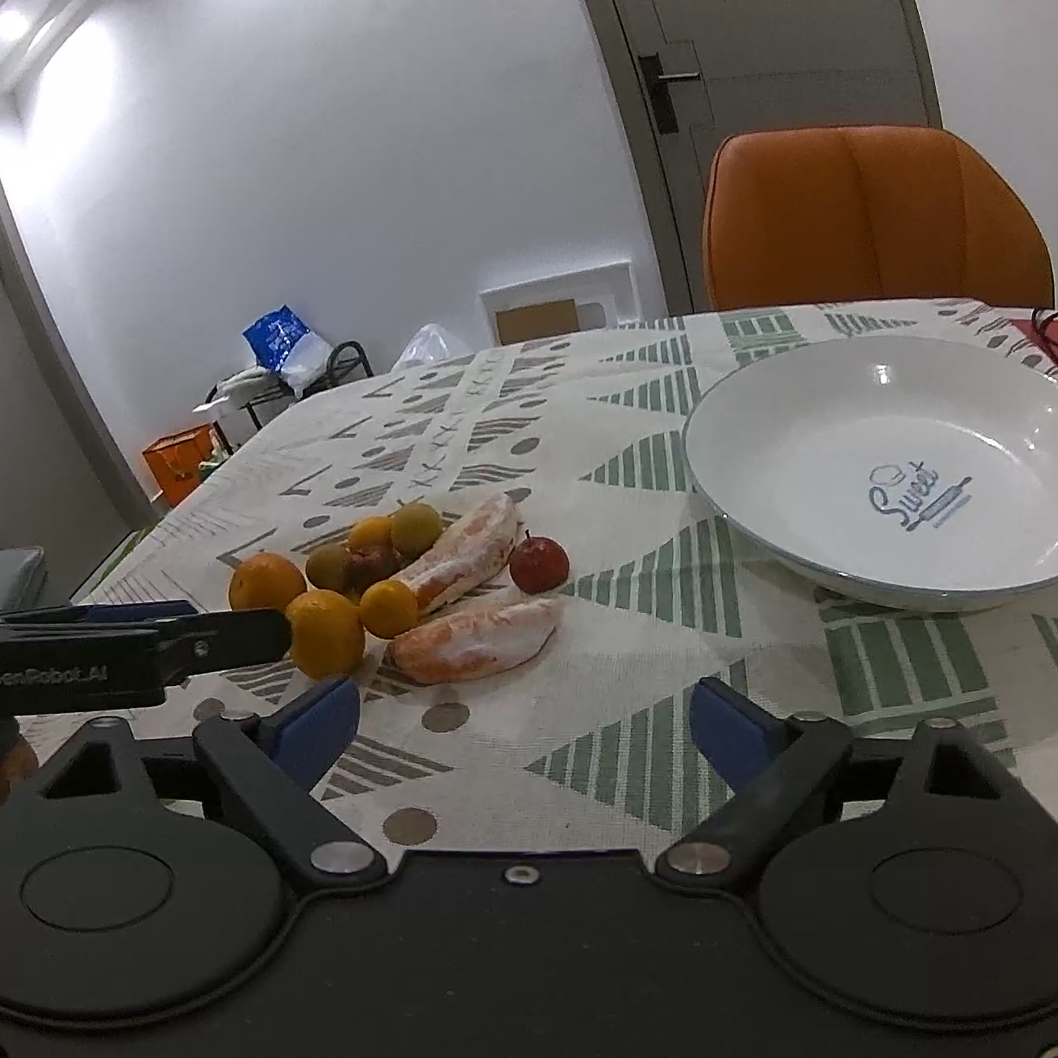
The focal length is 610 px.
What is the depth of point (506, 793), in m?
0.183
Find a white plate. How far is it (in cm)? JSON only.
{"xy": [909, 472], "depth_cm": 24.1}
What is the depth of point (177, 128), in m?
1.512
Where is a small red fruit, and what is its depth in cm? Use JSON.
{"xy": [538, 563], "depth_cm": 25.4}
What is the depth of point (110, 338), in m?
2.139
